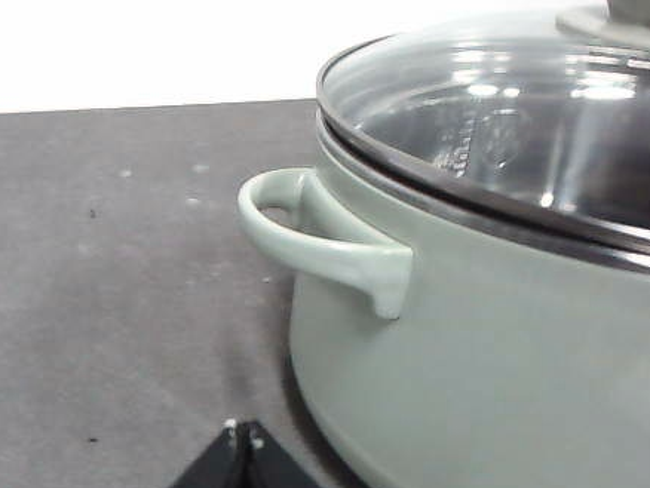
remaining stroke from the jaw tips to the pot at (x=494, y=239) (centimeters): 5.9
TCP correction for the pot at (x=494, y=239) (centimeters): right 6.6 and up 2.6
